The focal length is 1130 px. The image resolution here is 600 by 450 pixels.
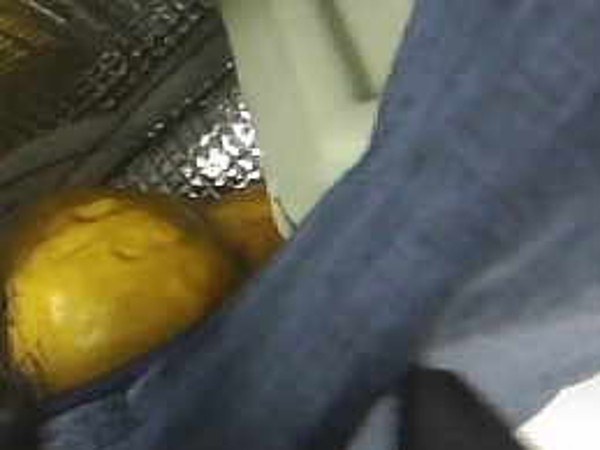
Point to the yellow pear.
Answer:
[103,286]

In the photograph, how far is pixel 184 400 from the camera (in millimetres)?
121

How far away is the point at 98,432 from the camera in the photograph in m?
0.127

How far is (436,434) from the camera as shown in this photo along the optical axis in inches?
4.05

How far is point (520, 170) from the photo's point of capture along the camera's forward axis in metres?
0.111

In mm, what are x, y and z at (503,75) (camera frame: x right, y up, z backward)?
(20, 14, -111)

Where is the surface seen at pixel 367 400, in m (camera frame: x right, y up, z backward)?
(0.007, -0.017, -0.114)

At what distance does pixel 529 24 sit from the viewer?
0.112 m

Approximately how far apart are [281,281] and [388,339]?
0.013m

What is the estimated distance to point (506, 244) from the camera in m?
0.115

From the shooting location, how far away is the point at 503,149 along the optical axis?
11.0cm

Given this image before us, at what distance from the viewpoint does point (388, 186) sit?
11.2 cm

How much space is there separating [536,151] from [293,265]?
2.6 centimetres
